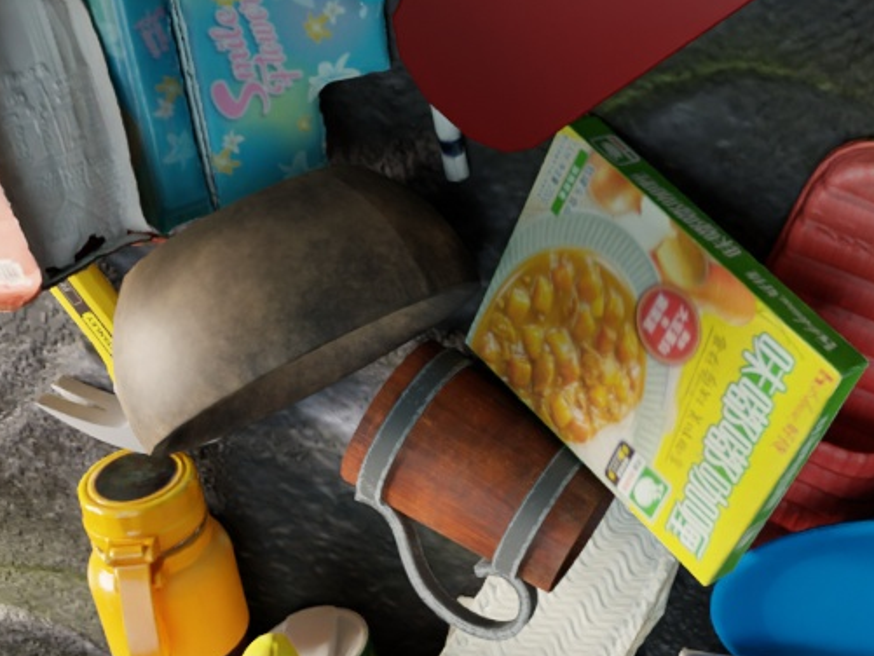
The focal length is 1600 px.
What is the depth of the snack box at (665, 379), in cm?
69.6
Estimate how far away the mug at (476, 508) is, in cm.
76.0
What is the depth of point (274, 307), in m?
0.662
